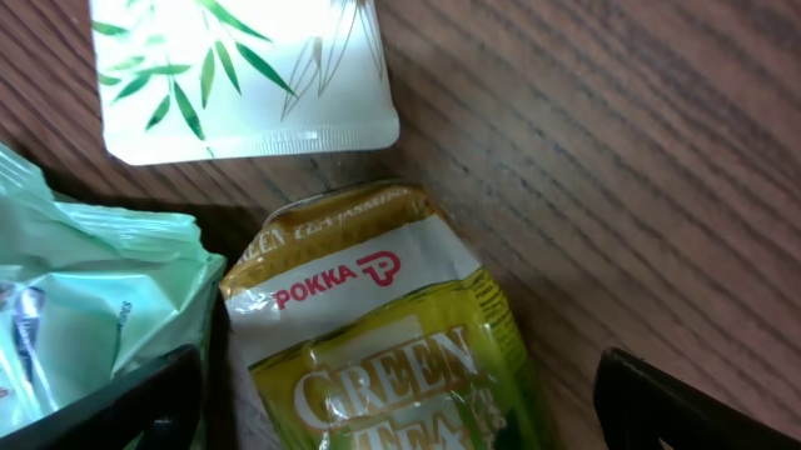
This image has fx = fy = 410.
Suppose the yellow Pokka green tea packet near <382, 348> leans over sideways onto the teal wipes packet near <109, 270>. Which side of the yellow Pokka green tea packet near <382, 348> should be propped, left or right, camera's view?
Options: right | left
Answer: left
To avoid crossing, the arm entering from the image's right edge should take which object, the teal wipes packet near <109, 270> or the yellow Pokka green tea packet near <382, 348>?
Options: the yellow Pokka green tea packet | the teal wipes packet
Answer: the yellow Pokka green tea packet
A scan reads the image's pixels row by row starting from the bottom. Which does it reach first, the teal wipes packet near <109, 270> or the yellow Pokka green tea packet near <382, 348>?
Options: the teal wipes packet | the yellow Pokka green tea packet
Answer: the yellow Pokka green tea packet
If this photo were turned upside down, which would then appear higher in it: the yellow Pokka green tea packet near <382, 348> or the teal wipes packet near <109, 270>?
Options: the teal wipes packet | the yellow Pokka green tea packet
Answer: the yellow Pokka green tea packet
